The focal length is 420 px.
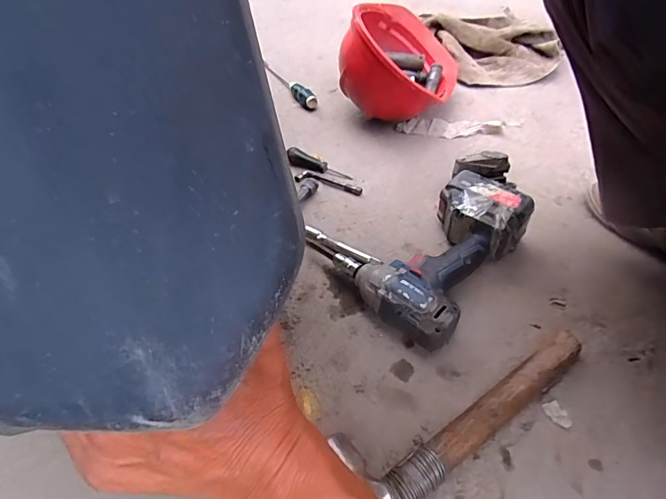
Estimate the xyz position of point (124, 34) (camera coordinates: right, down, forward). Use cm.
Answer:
(-5.5, -5.7, 11.2)

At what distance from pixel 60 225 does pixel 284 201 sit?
6.6 centimetres

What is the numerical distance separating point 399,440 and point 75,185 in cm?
40.6

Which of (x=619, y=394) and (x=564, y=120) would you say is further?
(x=564, y=120)

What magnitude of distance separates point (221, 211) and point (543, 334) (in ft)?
1.576

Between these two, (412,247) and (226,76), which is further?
(412,247)

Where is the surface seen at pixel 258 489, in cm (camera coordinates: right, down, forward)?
(-3.5, 11.1, 19.1)

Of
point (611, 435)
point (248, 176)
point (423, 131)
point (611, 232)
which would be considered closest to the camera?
point (248, 176)

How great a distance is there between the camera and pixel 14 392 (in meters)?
0.113

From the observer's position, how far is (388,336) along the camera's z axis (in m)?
0.510

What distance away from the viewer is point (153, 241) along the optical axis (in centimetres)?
11.9

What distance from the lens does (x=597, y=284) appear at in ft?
1.810

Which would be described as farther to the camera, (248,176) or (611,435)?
(611,435)

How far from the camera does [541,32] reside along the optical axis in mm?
993

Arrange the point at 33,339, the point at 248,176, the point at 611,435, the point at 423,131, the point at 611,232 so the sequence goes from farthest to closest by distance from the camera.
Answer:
the point at 423,131, the point at 611,232, the point at 611,435, the point at 248,176, the point at 33,339

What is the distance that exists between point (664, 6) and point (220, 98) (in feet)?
1.248

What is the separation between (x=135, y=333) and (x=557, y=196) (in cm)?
69.4

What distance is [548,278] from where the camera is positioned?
56.3 centimetres

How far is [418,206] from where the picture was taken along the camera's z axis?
0.660 m

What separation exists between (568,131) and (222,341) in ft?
2.755

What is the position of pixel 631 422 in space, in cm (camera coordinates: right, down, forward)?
(30.4, 17.7, 43.2)

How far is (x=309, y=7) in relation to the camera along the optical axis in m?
1.324

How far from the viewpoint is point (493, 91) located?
0.903 meters
